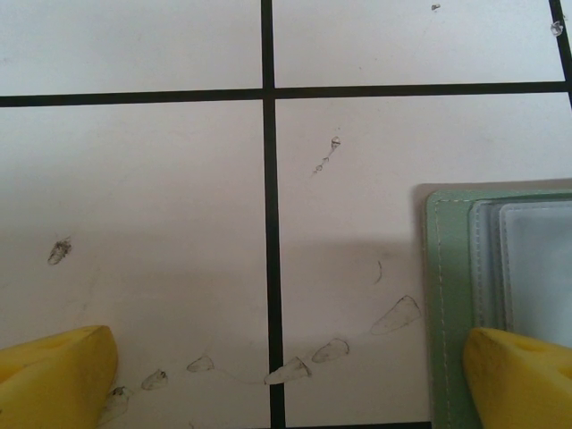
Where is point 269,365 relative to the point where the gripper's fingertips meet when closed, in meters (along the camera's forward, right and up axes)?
(0.003, -0.006, -0.007)

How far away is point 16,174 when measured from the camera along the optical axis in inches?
4.24

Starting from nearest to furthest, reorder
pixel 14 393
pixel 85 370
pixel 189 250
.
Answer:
1. pixel 14 393
2. pixel 85 370
3. pixel 189 250

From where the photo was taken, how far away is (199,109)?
0.113m

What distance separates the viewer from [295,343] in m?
0.098

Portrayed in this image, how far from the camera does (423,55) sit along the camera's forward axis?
0.117m

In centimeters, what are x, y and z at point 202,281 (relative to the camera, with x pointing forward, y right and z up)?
(10.2, -2.4, -1.9)

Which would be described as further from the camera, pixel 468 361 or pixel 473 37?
pixel 473 37

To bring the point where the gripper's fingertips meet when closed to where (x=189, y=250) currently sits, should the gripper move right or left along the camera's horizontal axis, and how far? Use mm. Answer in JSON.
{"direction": "left", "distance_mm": 29}

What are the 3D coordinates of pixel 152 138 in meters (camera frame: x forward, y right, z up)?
(0.111, -0.041, 0.025)

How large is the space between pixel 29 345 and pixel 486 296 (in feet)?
0.383

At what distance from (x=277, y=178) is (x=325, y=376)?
5.8 centimetres

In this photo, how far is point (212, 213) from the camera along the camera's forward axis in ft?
0.347

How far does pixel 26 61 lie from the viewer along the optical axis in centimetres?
11.6

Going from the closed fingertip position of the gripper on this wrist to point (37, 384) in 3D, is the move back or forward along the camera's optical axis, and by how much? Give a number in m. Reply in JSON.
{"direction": "back", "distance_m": 0.027}

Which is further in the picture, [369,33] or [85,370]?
[369,33]

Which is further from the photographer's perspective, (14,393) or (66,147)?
(66,147)

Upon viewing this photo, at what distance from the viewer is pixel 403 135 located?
0.111m

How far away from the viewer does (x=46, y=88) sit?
114 millimetres

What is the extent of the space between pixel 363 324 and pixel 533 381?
41mm

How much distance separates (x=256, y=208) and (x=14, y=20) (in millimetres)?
106

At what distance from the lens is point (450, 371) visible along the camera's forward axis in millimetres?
96

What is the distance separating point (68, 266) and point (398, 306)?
96 mm

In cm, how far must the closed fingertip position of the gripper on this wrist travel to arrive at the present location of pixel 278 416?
2.0

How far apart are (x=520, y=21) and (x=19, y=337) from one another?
18.7 centimetres

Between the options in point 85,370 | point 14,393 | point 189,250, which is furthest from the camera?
point 189,250

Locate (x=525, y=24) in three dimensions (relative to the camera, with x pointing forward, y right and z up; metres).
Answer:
(0.120, 0.082, 0.066)
